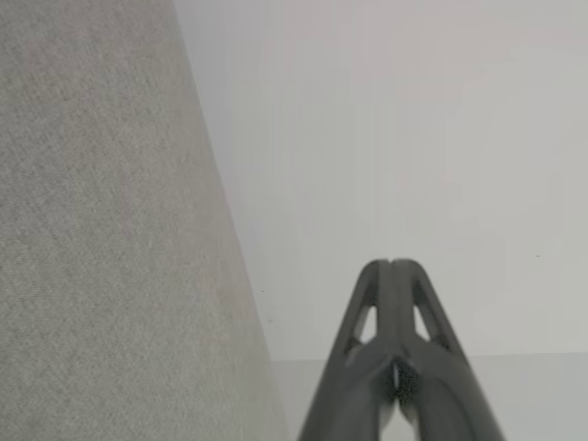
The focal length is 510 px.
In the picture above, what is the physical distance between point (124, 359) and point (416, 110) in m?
0.331

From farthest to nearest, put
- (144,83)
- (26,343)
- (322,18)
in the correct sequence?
(322,18) > (144,83) > (26,343)

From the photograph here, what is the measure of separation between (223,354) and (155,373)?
0.096 m

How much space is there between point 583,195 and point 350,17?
0.297 metres

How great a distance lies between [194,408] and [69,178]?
175 millimetres

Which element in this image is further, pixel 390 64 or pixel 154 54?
pixel 390 64

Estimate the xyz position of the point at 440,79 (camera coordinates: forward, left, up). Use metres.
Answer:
(0.449, -0.133, 0.131)

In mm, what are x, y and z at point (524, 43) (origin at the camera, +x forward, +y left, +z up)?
(412, -199, 156)

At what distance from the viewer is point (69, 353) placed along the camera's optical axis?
0.237 m

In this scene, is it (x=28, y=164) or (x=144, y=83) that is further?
(x=144, y=83)

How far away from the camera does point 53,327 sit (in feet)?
0.748

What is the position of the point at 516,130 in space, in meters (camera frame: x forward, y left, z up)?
(0.461, -0.212, 0.087)

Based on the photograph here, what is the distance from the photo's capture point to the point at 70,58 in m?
0.244

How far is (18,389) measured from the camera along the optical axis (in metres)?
0.211

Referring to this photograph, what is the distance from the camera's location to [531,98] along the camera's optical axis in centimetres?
43.9

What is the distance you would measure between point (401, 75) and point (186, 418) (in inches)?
12.85

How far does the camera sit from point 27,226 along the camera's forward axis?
216 millimetres

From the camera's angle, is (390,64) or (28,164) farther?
(390,64)

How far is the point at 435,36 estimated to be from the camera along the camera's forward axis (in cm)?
42.7

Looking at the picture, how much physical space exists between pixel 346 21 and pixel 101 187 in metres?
0.271

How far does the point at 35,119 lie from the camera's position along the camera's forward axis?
8.70 inches

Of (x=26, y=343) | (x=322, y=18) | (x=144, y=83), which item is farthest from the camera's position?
(x=322, y=18)

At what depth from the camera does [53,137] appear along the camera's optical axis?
231 mm
